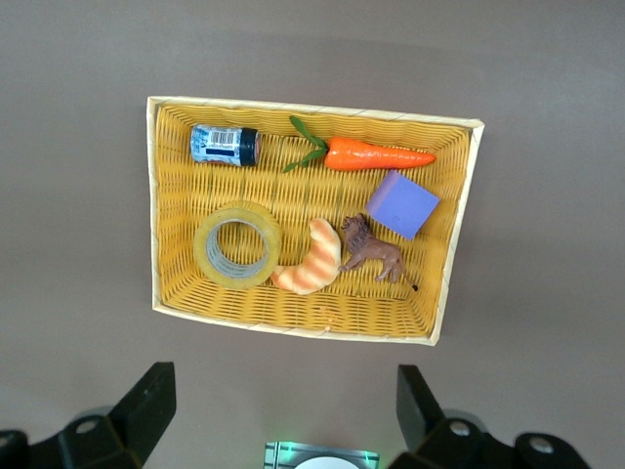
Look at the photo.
Prompt: Tell me how far into the scene the spot at (135, 324) sits, measured from the camera.
Response: Around 588 millimetres

Prompt: From where this photo was taken, how far away is the spot at (306, 369)?
Response: Around 597 millimetres

Prompt: how far between the spot at (135, 324) and the spot at (488, 105)
Response: Around 600 millimetres

Prompt: Tell me how far into the scene the spot at (503, 440) sits, measured from the camera.
Response: Around 612 millimetres

Prompt: What's the camera's distance to the spot at (488, 105)?
Response: Around 483 millimetres

Prompt: Guess how far the spot at (307, 31) is from the lens.
Response: Around 469 millimetres

Prompt: Along the viewing direction, how far away is the spot at (76, 304)?
Response: Around 582 millimetres

Prompt: the depth at the spot at (519, 321)?
Response: Around 559 millimetres

